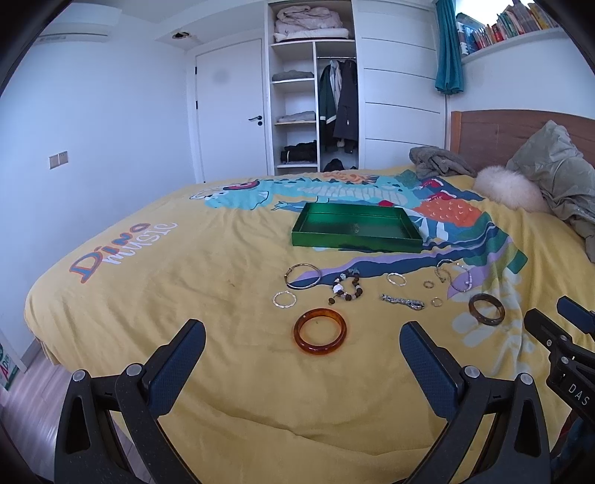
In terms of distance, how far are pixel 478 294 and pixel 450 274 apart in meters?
0.081

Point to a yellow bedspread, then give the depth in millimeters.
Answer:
[223, 373], 254 millimeters

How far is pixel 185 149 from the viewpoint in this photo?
2.210 meters

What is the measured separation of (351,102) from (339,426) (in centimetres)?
190.5

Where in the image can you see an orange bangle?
[319, 333]

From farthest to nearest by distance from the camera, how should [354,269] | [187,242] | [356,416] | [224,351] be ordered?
[187,242] → [354,269] → [224,351] → [356,416]

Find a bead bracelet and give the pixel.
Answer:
(345,287)

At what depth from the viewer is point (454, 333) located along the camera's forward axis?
0.885ft

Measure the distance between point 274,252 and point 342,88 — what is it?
5.457 feet

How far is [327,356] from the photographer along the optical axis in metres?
0.276

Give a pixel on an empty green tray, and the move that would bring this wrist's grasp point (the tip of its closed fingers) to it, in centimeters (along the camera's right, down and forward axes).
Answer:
(357,226), offset (14.9, -10.8, 47.8)

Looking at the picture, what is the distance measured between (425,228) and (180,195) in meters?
1.180

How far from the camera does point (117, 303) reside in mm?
328

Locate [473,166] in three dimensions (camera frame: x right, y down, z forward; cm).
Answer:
(105.0, -53.1, 104.2)

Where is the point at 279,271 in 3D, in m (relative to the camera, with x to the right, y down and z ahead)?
(-0.045, 0.035, 0.449)

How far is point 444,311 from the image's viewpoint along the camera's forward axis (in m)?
0.312

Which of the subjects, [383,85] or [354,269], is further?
[383,85]

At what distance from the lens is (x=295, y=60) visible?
1658 mm

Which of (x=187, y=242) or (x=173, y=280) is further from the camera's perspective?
(x=187, y=242)

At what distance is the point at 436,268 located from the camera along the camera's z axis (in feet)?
1.375

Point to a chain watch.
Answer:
(402, 301)

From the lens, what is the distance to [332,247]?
0.511m

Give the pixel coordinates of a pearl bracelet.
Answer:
(460, 279)
